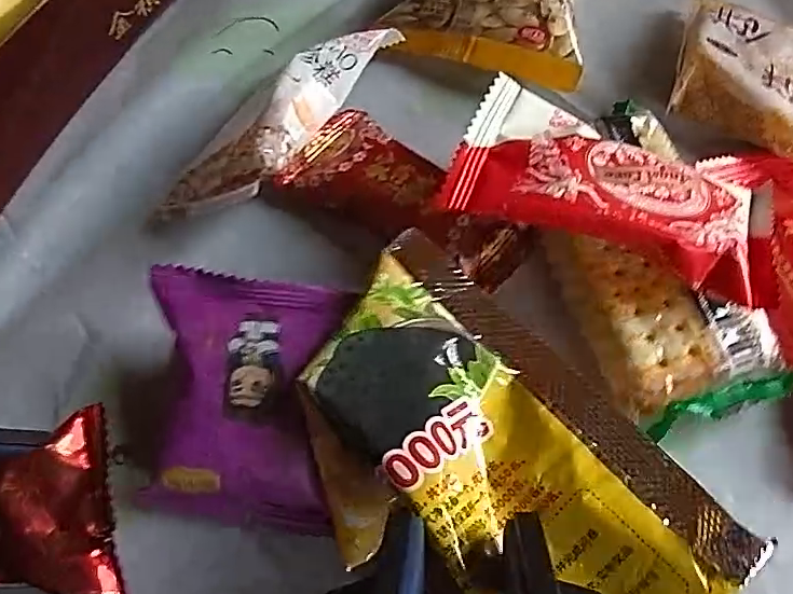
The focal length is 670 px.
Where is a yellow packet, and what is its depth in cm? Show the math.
Pixel: (429, 381)
Opposite edges: (442, 556), (595, 385)
Size in pixels = sqrt((595 - 442)**2 + (556 - 385)**2) = 229 px
Actual size ~ 4.7 cm
Depth = focal length * actual size / size in pixels = 670 * 4.7 / 229 = 13.8 cm
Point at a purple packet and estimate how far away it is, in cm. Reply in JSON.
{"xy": [232, 459], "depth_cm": 14.4}
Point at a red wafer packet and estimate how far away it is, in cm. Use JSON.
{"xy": [525, 162], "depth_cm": 16.8}
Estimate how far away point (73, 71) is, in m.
0.203
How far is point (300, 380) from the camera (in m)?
0.139
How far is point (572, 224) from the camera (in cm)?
16.1
